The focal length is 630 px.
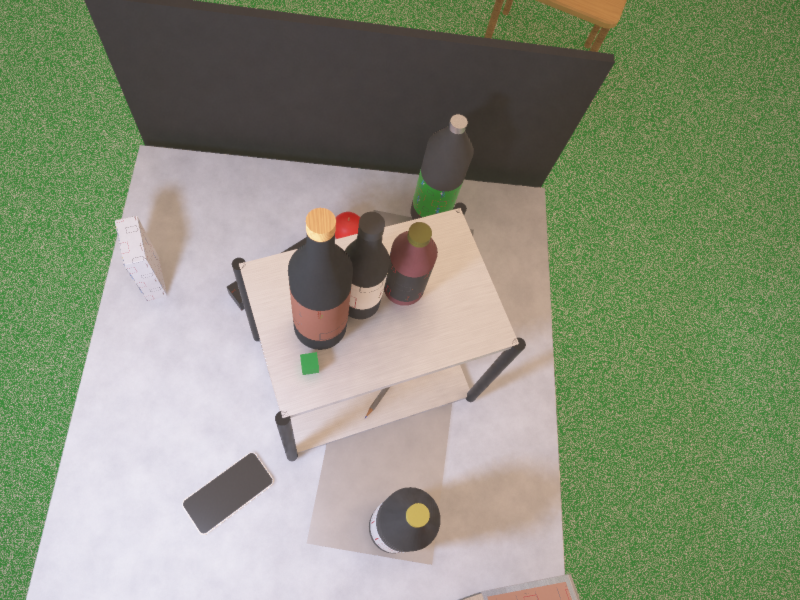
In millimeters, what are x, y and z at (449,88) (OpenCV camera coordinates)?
(96, -409, 1213)

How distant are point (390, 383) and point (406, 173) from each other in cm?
66.9

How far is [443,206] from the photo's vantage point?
50.23 inches

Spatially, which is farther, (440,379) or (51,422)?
(51,422)

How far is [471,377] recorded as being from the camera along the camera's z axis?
49.14 inches

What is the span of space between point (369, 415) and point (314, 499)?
7.03 inches

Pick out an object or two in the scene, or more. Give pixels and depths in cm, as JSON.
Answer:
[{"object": "block", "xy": [309, 363], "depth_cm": 85.7}]

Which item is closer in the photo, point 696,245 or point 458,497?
point 458,497

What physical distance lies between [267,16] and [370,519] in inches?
35.09

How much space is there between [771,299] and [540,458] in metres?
1.60

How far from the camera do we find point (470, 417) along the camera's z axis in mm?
1217

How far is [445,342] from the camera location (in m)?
0.92

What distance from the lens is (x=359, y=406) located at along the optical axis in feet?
3.88

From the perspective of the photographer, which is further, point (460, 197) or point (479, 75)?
point (460, 197)

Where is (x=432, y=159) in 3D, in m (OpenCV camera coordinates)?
(0.060, -0.258, 1.153)

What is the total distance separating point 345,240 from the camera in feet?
3.16

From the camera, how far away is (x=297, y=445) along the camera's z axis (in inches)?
44.94

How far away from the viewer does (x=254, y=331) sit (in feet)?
3.83
